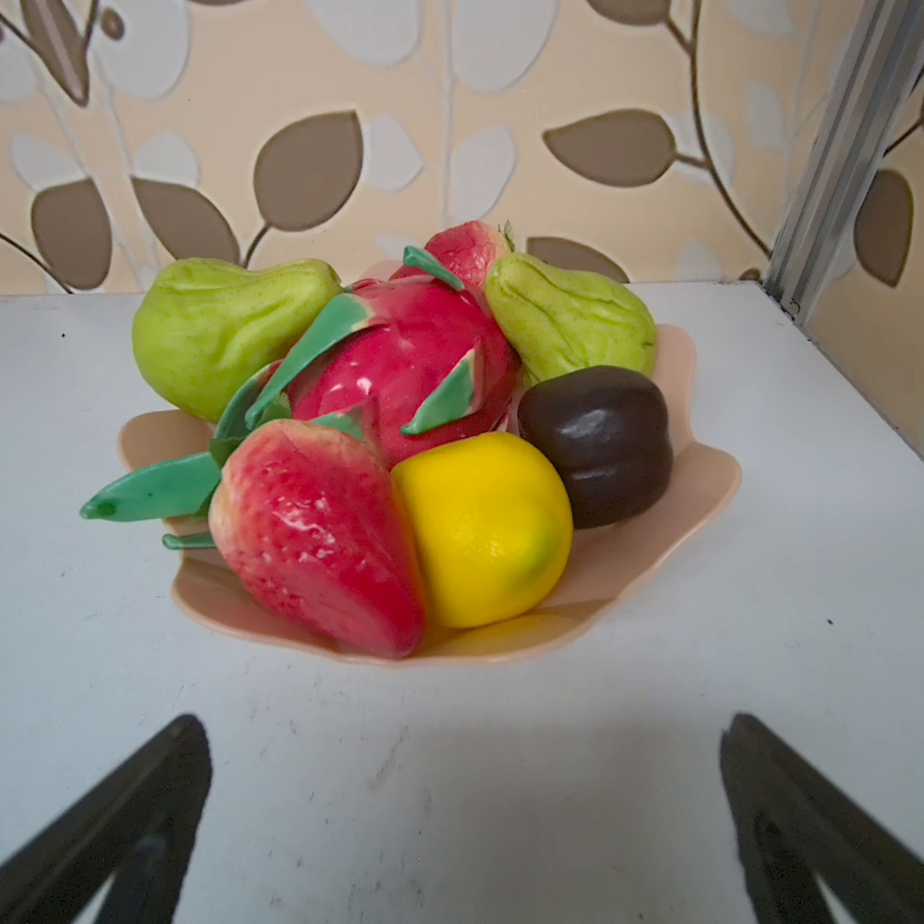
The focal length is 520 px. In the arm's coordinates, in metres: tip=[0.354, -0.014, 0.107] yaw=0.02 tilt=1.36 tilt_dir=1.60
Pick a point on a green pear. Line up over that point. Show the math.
Green pear: at (218, 322)
Going straight down, the gripper lands at: (461, 901)
Error right in the picture ≈ -0.094 m
Error up in the picture ≈ 0.146 m
Picture right, in the arm's axes = (cos(yaw), sin(yaw)) = (cos(0.02), sin(0.02)) = (1.000, 0.020)
Picture up, in the arm's axes = (-sin(yaw), cos(yaw)) = (-0.020, 1.000)
Move = error right * picture right + error up * picture up = -0.094 * (1.000, 0.020) + 0.146 * (-0.020, 1.000) = (-0.097, 0.144) m
New position = tip + move = (0.354, -0.014) + (-0.097, 0.144) = (0.257, 0.130) m
Distance to move = sqrt((-0.097)^2 + 0.144^2) = 0.174 m
Already lined up (within 0.02 m)? 0.174 >= 0.02, so no
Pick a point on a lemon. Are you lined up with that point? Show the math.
Lemon: at (484, 495)
Going straight down, the gripper lands at: (461, 901)
Error right in the picture ≈ 0.009 m
Error up in the picture ≈ 0.076 m
Picture right, in the arm's axes = (cos(yaw), sin(yaw)) = (cos(0.02), sin(0.02)) = (1.000, 0.020)
Picture up, in the arm's axes = (-sin(yaw), cos(yaw)) = (-0.020, 1.000)
Move = error right * picture right + error up * picture up = 0.009 * (1.000, 0.020) + 0.076 * (-0.020, 1.000) = (0.007, 0.076) m
New position = tip + move = (0.354, -0.014) + (0.007, 0.076) = (0.361, 0.062) m
Distance to move = sqrt(0.007^2 + 0.076^2) = 0.076 m
Lined up (within 0.02 m)? 0.076 >= 0.02, so no
